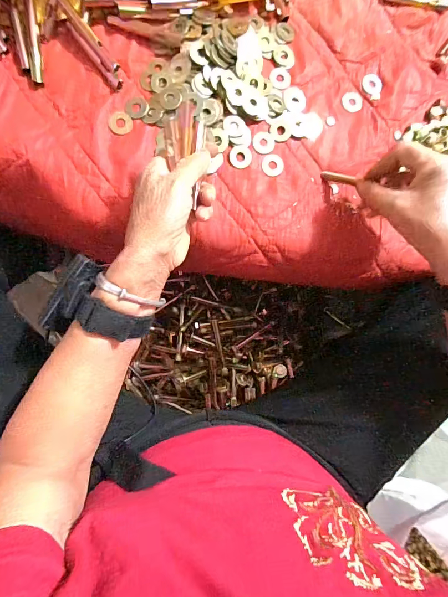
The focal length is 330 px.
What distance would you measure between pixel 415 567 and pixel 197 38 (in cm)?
51.1

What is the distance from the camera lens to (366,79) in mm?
398

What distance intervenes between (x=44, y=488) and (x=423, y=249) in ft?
1.203

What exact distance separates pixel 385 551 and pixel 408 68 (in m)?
0.500

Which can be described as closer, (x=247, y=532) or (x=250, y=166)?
(x=247, y=532)

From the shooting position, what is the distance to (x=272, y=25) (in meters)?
0.387

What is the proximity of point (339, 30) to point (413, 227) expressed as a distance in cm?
28.4

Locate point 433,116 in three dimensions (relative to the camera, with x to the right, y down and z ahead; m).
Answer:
(0.258, -0.224, 0.405)

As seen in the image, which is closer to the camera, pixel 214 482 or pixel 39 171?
pixel 214 482

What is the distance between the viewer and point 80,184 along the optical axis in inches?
13.51

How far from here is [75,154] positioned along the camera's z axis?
343mm

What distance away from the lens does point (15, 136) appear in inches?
13.00

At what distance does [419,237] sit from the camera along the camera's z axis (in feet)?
0.968

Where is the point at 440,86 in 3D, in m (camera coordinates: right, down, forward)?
(0.271, -0.266, 0.412)

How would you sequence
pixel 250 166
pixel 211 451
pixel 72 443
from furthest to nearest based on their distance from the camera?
pixel 250 166
pixel 211 451
pixel 72 443

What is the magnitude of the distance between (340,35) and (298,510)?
0.510m

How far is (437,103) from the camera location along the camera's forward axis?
0.405 metres

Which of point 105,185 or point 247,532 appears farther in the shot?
point 105,185

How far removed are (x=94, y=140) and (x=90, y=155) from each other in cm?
1.8

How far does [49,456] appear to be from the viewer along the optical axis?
0.251 meters

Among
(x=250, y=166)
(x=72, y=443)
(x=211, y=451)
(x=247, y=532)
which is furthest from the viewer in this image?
(x=250, y=166)

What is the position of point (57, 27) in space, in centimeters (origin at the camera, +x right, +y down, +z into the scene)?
(-17.7, -28.9, 35.0)

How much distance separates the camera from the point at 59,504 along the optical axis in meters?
0.249
